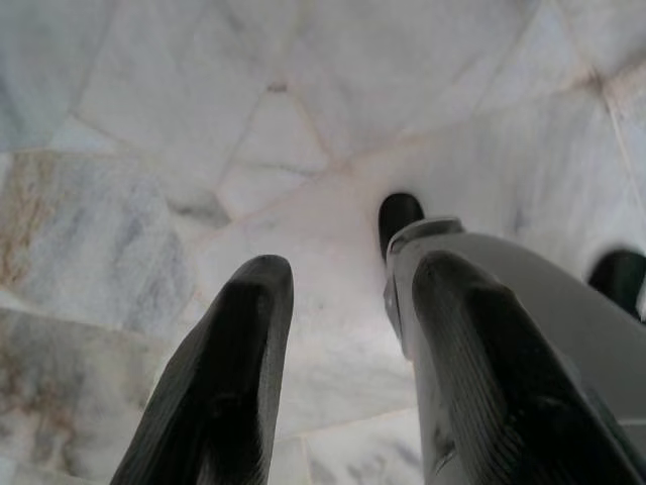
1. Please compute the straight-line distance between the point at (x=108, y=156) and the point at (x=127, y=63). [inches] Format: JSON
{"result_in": 6.1}
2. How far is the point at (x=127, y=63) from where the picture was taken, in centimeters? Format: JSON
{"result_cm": 66.7}
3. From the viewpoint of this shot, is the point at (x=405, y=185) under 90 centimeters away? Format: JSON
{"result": true}
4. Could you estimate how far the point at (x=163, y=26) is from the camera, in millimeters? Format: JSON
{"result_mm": 650}
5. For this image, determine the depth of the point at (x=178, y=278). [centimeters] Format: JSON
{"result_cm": 70.8}
